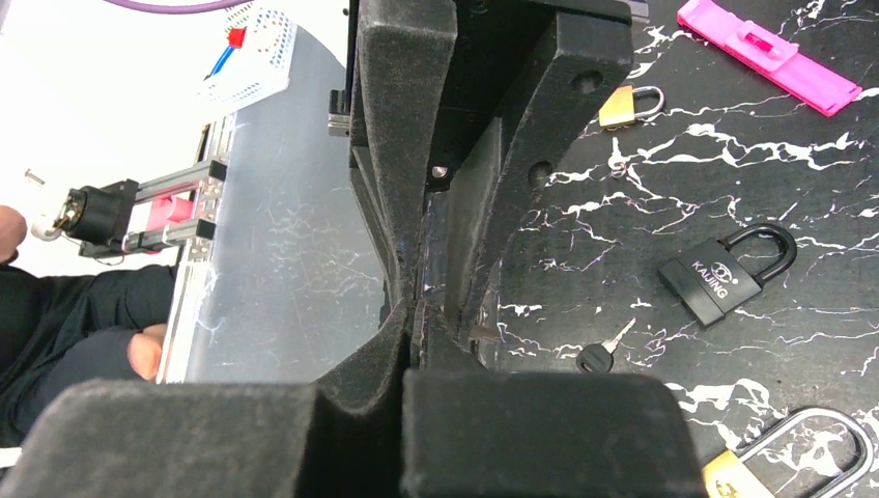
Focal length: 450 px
To get the key near (596,355) to the position of the brass padlock near (618,114), move it in camera terms 3.3 cm right, 21.7 cm up and 3.5 cm forward.
With the camera unmoved, the horizontal direction the black KAIJING padlock near (706,277) must move in to be centred is left.
In image terms, the vertical direction the black KAIJING padlock near (706,277) must move to reach the key is down.
